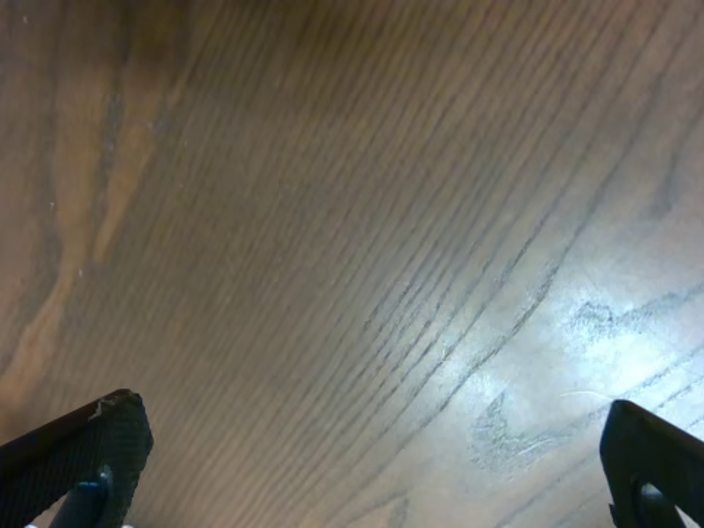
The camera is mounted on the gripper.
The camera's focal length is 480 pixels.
camera depth of the spot at pixel (650, 505)	8.0 centimetres
camera depth of the spot at pixel (448, 396)	21.5 centimetres
camera depth of the spot at pixel (389, 484)	23.6 centimetres
